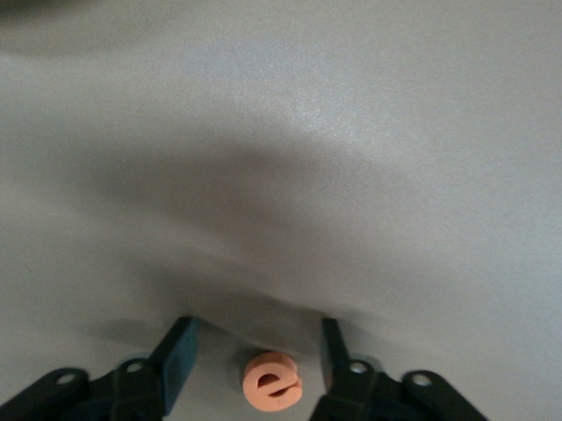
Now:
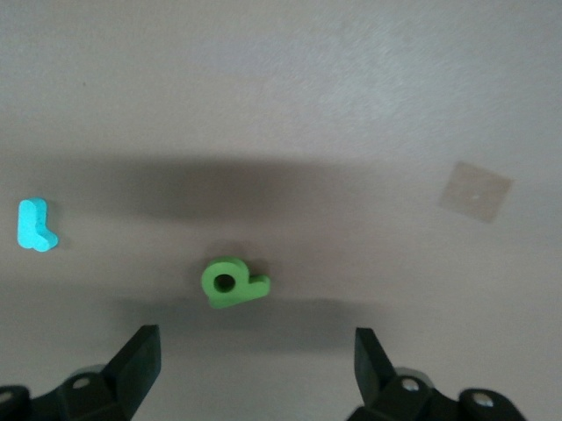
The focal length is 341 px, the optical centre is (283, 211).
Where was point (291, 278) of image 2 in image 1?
out of view
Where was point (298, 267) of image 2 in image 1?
out of view
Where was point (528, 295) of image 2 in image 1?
out of view
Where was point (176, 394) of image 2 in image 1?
out of view
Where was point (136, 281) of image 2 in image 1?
out of view
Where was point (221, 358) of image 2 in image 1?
out of view
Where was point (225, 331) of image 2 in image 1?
out of view
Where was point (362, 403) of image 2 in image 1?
on the gripper
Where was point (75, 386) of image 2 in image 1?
on the gripper
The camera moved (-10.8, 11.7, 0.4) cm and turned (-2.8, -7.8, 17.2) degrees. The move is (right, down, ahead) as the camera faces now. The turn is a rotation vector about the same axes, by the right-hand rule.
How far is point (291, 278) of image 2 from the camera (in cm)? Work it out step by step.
Same point in image 1: out of view, so can't triangulate
Depth ≈ 18.1 cm
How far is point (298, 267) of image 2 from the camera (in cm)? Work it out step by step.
Same point in image 1: out of view, so can't triangulate
Depth ≈ 17.9 cm
